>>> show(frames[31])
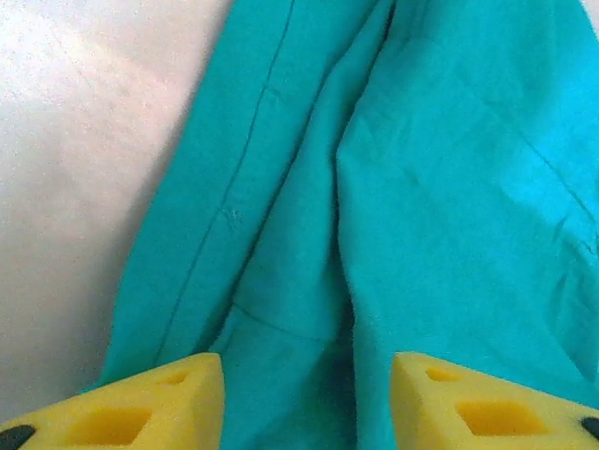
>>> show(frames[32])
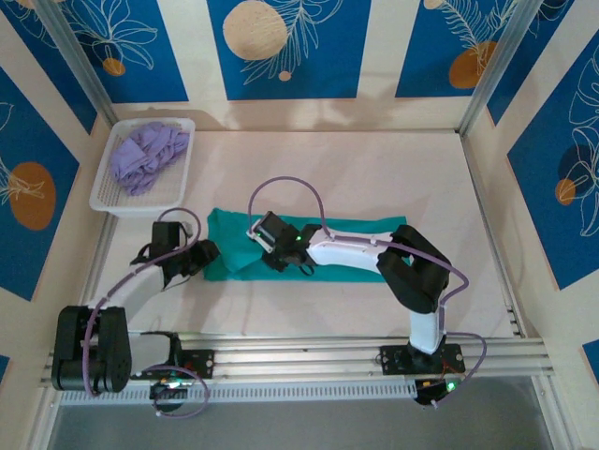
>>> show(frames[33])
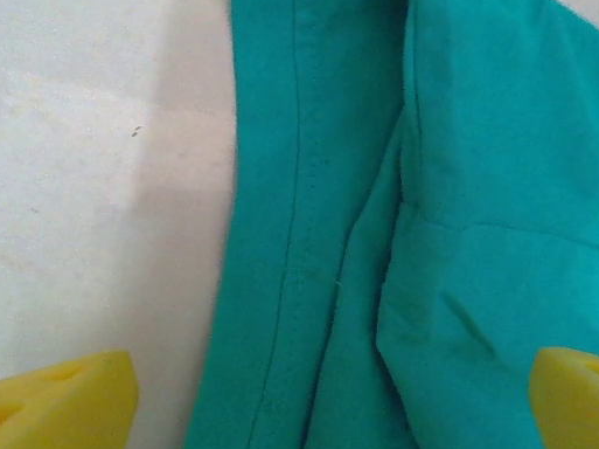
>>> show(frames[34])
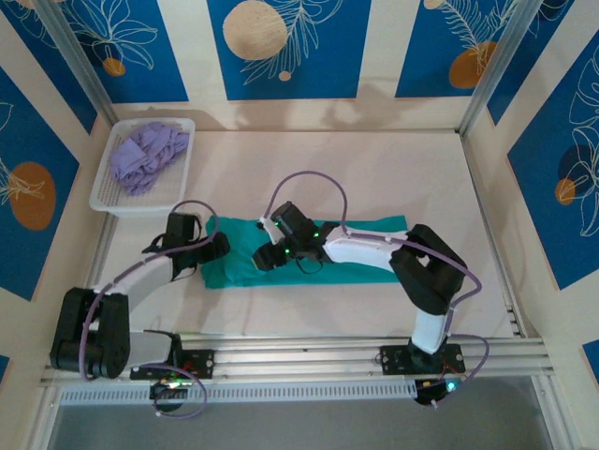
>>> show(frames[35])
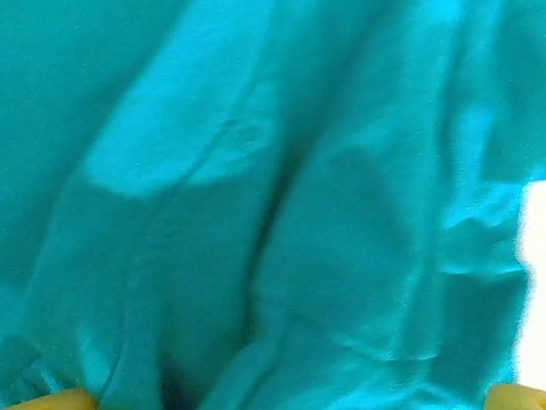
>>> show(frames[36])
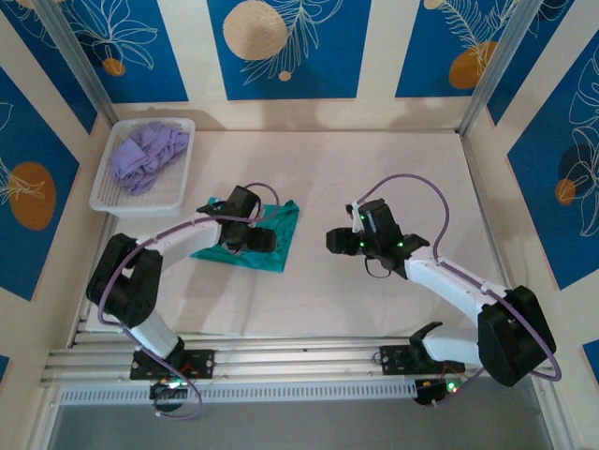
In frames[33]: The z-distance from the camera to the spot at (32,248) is 4.2in.
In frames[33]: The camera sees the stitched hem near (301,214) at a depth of 4.7in.
